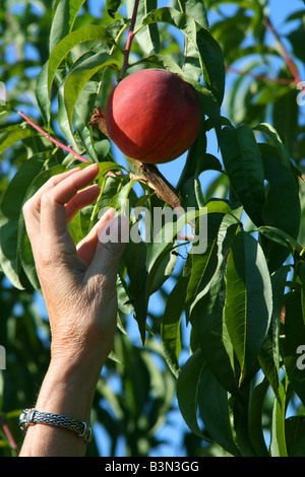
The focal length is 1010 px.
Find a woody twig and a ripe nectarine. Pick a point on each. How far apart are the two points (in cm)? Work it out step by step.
Woody twig: pixel (144, 168), depth ≈ 85.5 cm
Ripe nectarine: pixel (153, 116), depth ≈ 82.2 cm
Offset in the image plane ≈ 4.1 cm
Depth offset = 85.5 − 82.2 = 3.3 cm
Distance = √(offset in the image plane² + depth offset²) = √(4.1² + 3.3²) = 5.3 cm
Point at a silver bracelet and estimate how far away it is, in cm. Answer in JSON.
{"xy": [55, 421], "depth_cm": 78.0}
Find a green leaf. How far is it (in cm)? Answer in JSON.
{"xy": [247, 299], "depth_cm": 75.2}
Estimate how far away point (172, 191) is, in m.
0.837
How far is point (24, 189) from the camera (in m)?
1.002
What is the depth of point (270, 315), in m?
0.742
